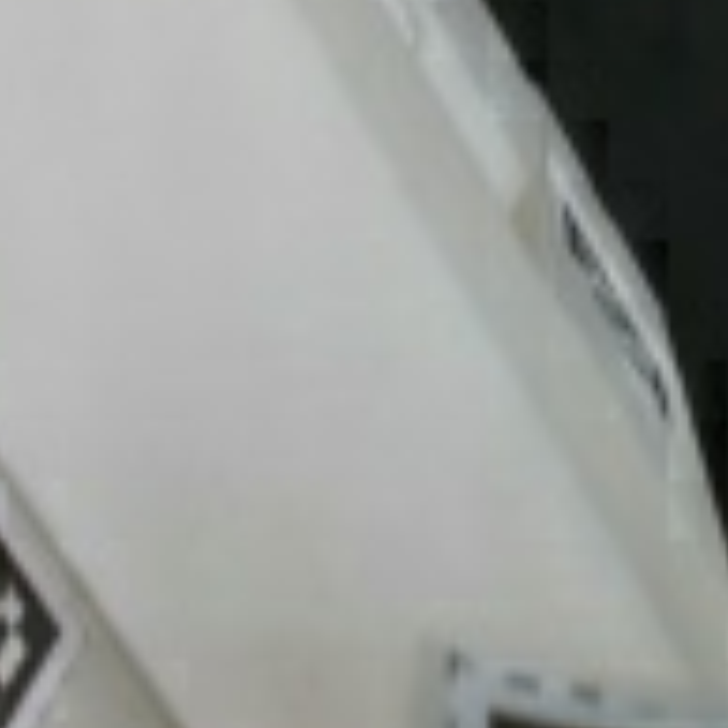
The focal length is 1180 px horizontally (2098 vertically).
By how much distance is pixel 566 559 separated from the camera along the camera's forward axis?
0.092 m

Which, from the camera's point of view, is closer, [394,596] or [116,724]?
[394,596]

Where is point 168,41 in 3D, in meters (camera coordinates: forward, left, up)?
(0.088, 0.014, 0.013)

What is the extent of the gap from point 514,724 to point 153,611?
0.029 m

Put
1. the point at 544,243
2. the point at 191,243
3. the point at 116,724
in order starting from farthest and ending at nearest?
the point at 116,724 > the point at 544,243 > the point at 191,243

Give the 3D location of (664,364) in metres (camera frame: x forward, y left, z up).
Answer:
(0.171, -0.044, 0.000)

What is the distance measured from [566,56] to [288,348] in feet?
0.343

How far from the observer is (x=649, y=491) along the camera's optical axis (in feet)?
0.360

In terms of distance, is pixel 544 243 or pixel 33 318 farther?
pixel 544 243

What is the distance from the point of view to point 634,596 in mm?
92

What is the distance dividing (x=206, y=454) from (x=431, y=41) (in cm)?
6.7

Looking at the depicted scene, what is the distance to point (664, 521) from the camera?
0.356 feet

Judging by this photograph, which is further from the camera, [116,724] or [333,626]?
[116,724]

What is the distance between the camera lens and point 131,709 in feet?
0.574

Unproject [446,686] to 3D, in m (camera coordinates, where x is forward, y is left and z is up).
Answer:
(0.087, -0.006, -0.013)

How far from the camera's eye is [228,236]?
90 millimetres

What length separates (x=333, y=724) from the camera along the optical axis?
9.6 cm

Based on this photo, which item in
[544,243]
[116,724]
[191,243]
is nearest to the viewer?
[191,243]

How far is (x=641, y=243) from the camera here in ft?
0.619

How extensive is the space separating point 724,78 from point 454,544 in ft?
0.358

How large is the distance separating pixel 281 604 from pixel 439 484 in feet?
0.045

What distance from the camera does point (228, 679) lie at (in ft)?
0.314
